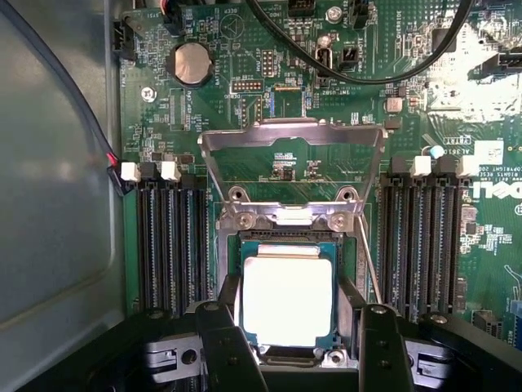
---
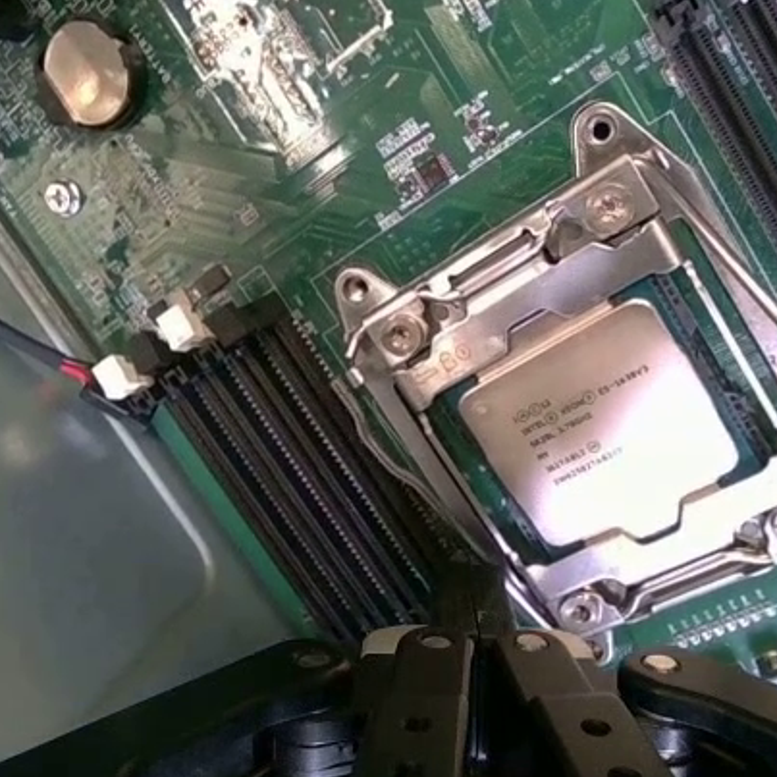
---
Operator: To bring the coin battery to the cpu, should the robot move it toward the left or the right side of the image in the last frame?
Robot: right
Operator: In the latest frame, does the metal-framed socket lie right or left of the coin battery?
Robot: right
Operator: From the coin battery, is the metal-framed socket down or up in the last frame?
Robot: down
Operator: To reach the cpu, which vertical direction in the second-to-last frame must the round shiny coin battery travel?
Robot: down
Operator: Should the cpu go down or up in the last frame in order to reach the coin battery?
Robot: up
